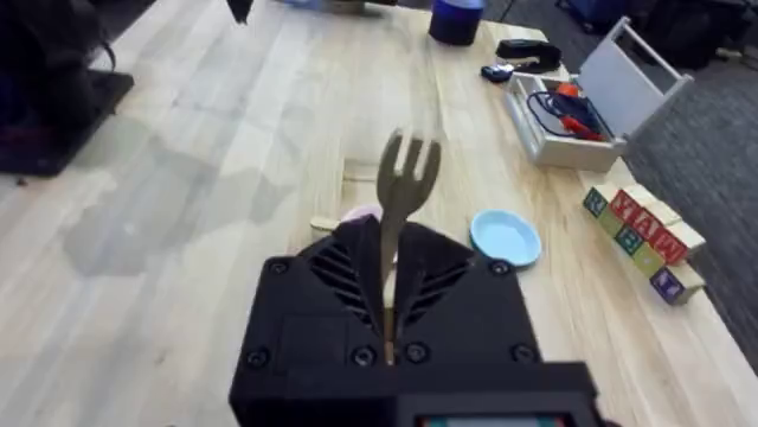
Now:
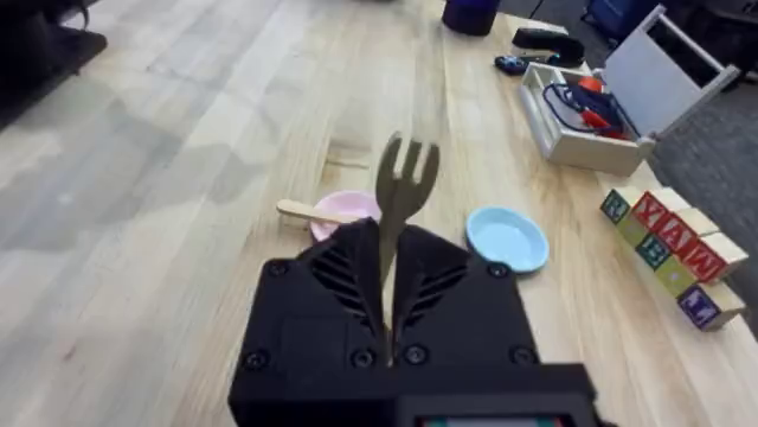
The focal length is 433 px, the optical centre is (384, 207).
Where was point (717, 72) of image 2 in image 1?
[676, 80]
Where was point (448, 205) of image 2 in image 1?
[453, 212]
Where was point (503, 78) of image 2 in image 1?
[490, 87]
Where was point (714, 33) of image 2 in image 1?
[685, 15]
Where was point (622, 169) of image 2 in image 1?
[600, 166]
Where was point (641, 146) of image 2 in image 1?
[614, 146]
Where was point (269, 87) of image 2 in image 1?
[283, 112]
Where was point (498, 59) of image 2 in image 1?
[483, 69]
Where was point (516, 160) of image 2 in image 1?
[508, 165]
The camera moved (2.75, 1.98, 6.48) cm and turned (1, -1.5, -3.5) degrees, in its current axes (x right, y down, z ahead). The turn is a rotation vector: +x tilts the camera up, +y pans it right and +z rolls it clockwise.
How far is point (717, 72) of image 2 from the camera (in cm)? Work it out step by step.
In image 1: (676, 80)
Lens distortion: small
With the camera's turn undone = (676, 80) rotated by (-1, 1.5, 3.5) degrees = (699, 105)
Shift in y = 105 − 72 = 33 px
Pixels from centre = 105 − 207 = -102 px
Depth = (focal length × move down − pixels from centre × move ahead) / shift = (433 × 1.98 − (-102) × 6.48) / 33 = (857.34 − (-660.96)) / 33 = 1518.3 / 33 = 46.0 cm
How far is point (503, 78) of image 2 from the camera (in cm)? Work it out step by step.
In image 1: (490, 87)
Lens distortion: small
With the camera's turn undone = (490, 87) rotated by (-1, 1.5, 3.5) degrees = (509, 101)
Shift in y = 101 − 78 = 23 px
Pixels from centre = 101 − 207 = -106 px
Depth = (focal length × move down − pixels from centre × move ahead) / shift = (433 × 1.98 − (-106) × 6.48) / 23 = (857.34 − (-686.88)) / 23 = 1544.22 / 23 = 67.1 cm
